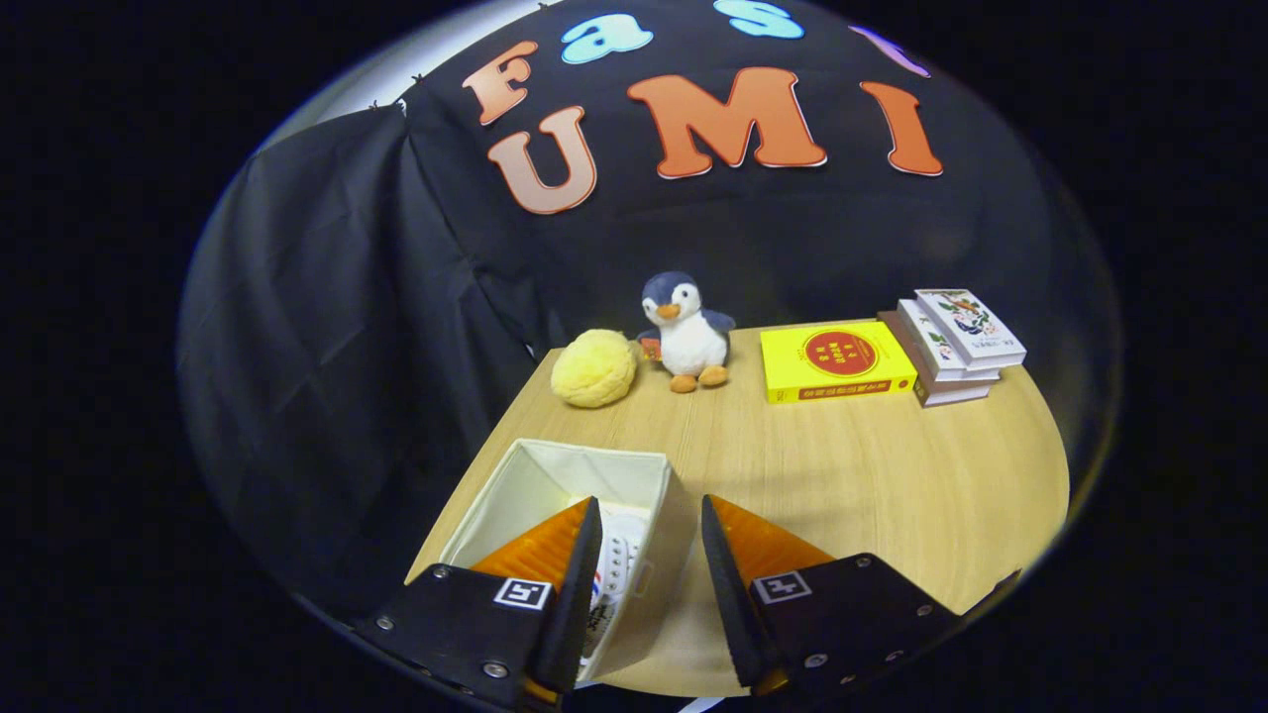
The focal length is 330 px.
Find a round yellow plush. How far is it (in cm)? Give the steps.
Pixel: (594, 368)
Edges: (556, 361), (636, 377)
Apparent span = √((636 - 556)² + (377 - 361)²) = 82 px
Actual span ≈ 15.6 cm
Depth = focal length × actual span / apparent span = 330 × 15.6 / 82 = 62.8 cm
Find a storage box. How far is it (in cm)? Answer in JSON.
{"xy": [555, 485], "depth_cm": 40.2}
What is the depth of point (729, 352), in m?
0.642
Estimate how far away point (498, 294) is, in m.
1.048
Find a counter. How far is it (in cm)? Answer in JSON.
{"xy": [872, 475], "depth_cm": 33.5}
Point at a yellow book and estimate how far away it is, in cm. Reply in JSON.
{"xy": [837, 361], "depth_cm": 48.2}
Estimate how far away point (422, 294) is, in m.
0.888
